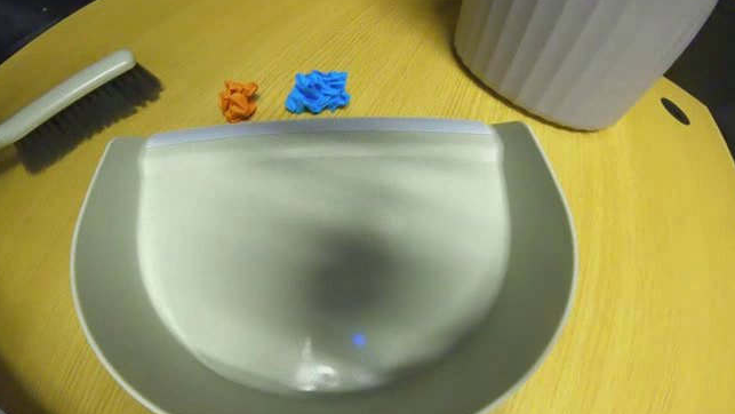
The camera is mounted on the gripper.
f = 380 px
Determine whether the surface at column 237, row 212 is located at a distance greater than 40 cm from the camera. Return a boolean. False
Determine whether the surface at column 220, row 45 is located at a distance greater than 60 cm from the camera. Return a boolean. False
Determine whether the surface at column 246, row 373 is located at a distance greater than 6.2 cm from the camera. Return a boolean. True
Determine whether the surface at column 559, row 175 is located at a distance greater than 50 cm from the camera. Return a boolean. False
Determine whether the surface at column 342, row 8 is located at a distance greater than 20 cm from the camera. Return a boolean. True
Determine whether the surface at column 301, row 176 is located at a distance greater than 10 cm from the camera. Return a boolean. True
